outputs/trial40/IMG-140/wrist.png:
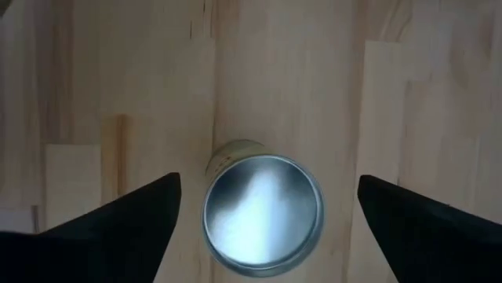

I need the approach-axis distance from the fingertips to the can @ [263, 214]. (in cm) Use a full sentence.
Along where the gripper points, the separation between its tips and the can @ [263, 214] is 1.4 centimeters.
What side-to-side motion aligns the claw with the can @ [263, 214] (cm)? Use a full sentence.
The left/right gap between the gripper fingers and the can @ [263, 214] measures 0.4 centimeters to the left.
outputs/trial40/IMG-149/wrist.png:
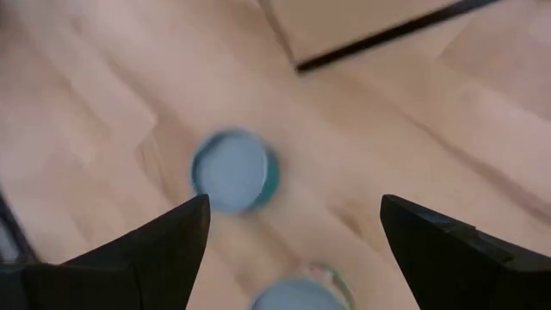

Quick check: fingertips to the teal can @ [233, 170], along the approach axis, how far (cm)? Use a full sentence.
In the pointing direction, the distance still to close between the jaws and the teal can @ [233, 170] is 9.8 centimeters.
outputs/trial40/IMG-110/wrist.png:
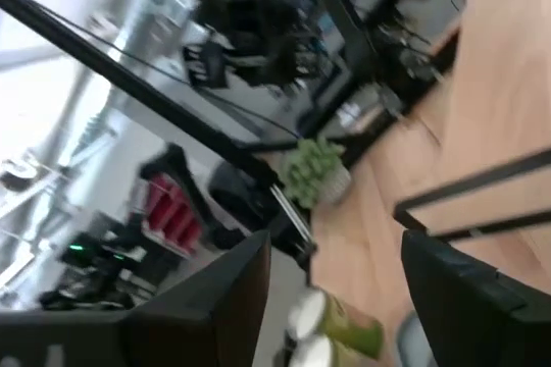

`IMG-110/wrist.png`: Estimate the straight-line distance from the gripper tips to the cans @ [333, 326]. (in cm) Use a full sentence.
From the fingertips, the distance to the cans @ [333, 326] comes to 29.3 centimeters.
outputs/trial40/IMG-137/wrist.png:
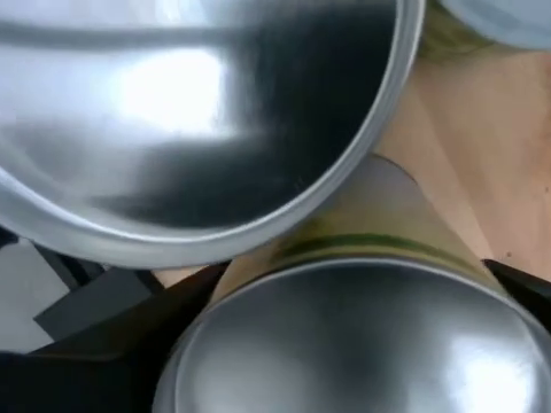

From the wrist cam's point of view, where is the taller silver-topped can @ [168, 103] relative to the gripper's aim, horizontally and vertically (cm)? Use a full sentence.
The planar move that aligns the end effector with the taller silver-topped can @ [168, 103] is 2.9 centimeters to the left and 5.2 centimeters up.
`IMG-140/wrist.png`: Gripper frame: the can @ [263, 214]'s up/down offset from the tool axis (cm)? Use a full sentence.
In the wrist camera image, the vertical offset of the can @ [263, 214] from the gripper's pointing line is 2.3 centimeters down.
